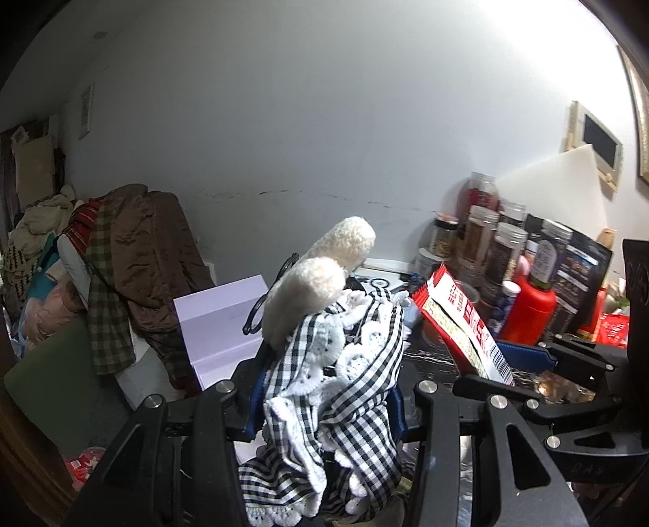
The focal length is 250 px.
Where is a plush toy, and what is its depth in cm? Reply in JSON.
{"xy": [314, 284], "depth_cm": 7.2}
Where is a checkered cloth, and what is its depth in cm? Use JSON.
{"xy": [339, 418], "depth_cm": 6.8}
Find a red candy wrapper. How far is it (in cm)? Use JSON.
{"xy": [440, 300], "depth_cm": 11.8}
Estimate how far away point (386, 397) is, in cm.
7.9
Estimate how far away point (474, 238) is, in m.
0.403
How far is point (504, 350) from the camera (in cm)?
13.6
